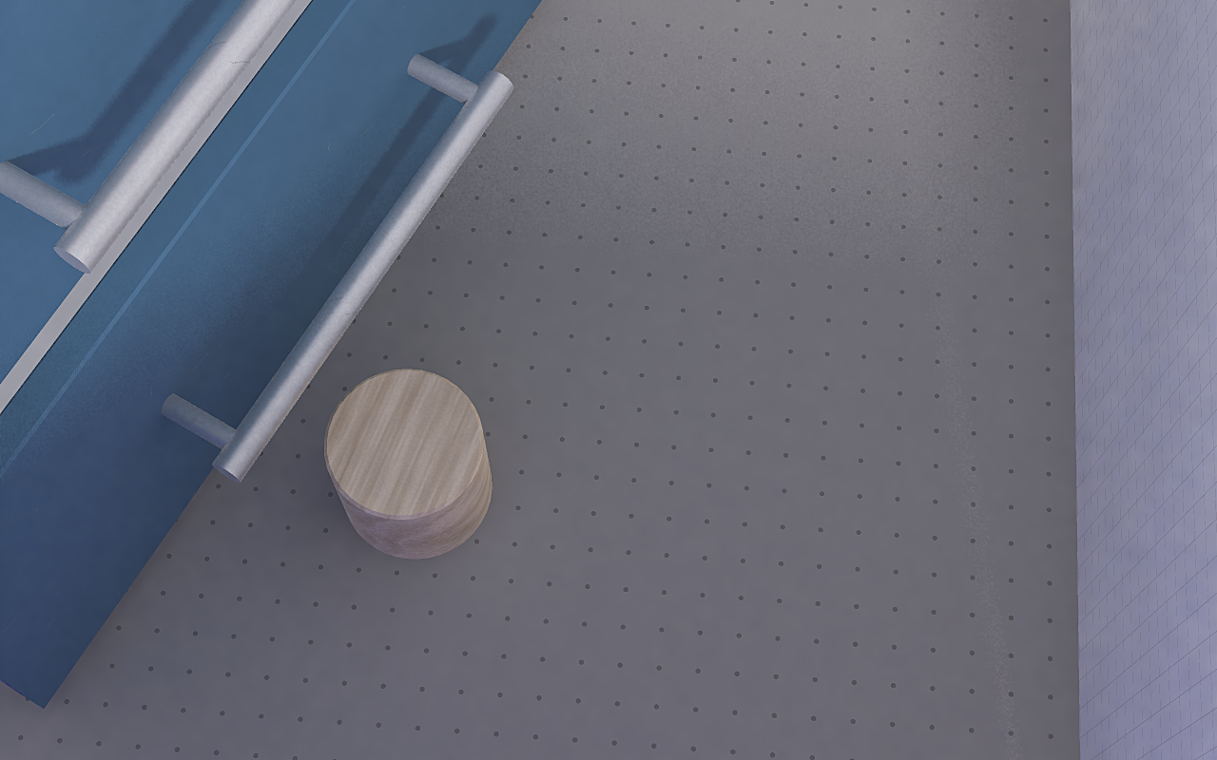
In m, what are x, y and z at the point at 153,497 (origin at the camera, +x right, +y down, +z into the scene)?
(-0.156, 0.040, 0.653)

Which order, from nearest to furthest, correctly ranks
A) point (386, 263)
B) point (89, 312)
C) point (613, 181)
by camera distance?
point (89, 312) → point (386, 263) → point (613, 181)

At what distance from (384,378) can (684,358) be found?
121 millimetres

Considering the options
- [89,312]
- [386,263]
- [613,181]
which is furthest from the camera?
[613,181]

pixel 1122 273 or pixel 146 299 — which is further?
pixel 1122 273

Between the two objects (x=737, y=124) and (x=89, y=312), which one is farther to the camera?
(x=737, y=124)

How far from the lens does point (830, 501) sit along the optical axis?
69.7 centimetres

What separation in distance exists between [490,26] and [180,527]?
0.724 ft

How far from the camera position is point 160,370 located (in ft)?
1.98

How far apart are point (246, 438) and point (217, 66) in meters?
0.16

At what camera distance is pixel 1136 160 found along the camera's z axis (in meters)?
0.64

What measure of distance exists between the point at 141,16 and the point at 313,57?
8.9 cm

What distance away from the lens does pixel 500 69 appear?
76.2 centimetres

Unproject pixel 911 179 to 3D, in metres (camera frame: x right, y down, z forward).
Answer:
(0.119, -0.079, 0.744)

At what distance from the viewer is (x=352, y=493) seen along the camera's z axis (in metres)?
0.64

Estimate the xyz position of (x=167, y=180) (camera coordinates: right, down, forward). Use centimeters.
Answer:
(-17.0, -7.7, 73.1)

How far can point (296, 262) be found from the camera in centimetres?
66.3

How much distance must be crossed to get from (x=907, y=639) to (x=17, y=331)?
1.073 feet

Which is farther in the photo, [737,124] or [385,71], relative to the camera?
[737,124]

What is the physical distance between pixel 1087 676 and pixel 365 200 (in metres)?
0.31

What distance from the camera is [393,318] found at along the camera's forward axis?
0.72 m

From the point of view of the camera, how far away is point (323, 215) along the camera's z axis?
0.66 metres

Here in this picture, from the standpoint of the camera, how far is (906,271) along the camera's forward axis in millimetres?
730
